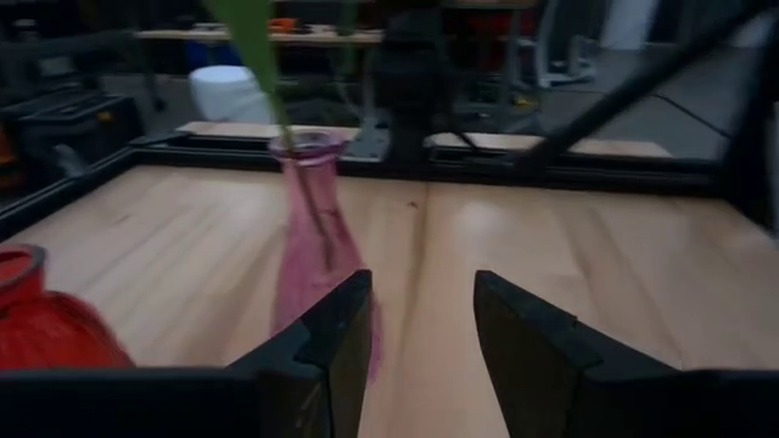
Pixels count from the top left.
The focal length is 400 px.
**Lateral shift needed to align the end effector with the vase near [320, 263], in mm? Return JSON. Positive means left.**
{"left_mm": 48}

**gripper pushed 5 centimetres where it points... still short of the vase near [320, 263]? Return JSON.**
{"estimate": true}

